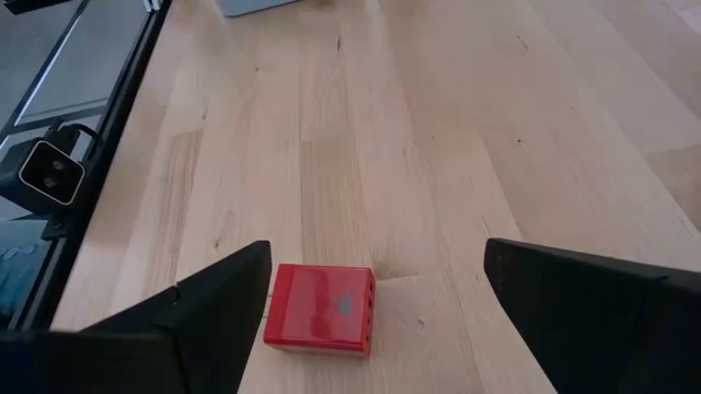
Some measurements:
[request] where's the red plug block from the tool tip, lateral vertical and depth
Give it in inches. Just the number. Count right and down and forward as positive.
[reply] [-1.0, 2.8, 2.3]
